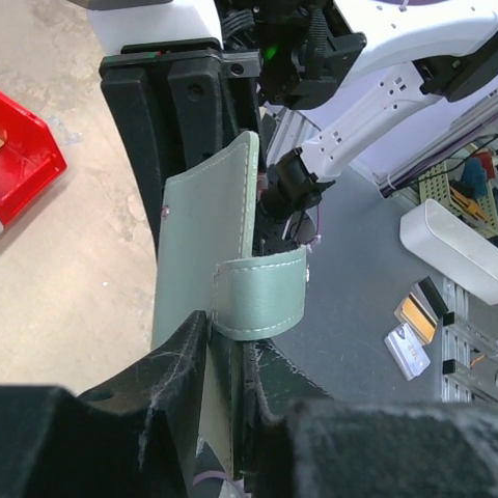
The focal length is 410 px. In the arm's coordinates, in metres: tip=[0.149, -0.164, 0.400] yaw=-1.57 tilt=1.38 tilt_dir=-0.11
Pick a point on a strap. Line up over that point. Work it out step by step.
Strap: pixel (257, 291)
Spot straight below the gripper: (225, 320)
Offset right in the picture ≈ -0.007 m, after correcting for the viewing angle (in raw pixels, the point is right of the landing spot)
Offset up in the picture ≈ -0.003 m
Picture right, in the arm's axes = (cos(yaw), sin(yaw)) = (cos(-1.57), sin(-1.57)) = (0.001, -1.000)
Picture up, in the arm's axes = (-sin(yaw), cos(yaw)) = (1.000, 0.001)
Move = offset right * picture right + offset up * picture up = -0.007 * (0.001, -1.000) + (-0.003) * (1.000, 0.001) = (-0.003, 0.007) m
Target = tip + move = (0.149, -0.164) + (-0.003, 0.007) = (0.146, -0.157) m
Length of the move = sqrt((-0.003)^2 + 0.007^2) = 0.008 m
Already lined up (within 0.02 m)? 0.008 < 0.02, so yes
